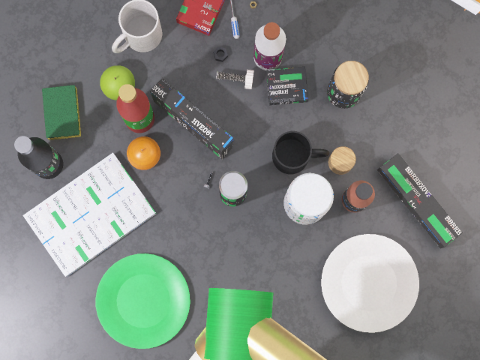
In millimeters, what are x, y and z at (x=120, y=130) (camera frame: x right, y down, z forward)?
(-239, -98, 1903)

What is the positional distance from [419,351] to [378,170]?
361 millimetres

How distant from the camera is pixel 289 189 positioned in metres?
1.761

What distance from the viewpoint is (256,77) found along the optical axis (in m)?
1.920

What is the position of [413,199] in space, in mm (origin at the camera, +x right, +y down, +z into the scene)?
(337, 39, 1849)

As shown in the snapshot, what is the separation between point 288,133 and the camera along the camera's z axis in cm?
183.5

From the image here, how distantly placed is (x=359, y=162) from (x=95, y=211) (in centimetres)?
53.0

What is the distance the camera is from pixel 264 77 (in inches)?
75.59

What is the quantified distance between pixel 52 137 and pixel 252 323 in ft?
2.066

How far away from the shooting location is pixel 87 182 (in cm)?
186.7

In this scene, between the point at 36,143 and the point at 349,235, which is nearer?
the point at 36,143

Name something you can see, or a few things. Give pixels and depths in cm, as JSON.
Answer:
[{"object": "cylinder", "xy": [342, 160], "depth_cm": 185.2}, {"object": "jar", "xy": [347, 84], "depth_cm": 178.7}]

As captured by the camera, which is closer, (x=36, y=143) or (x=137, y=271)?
(x=36, y=143)

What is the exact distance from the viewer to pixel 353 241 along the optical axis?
1861mm

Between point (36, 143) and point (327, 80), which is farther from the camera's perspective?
point (327, 80)

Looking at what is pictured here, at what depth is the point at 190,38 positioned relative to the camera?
192.9 centimetres

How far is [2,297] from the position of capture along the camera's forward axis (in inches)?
73.12

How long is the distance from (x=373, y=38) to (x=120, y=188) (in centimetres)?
59.3
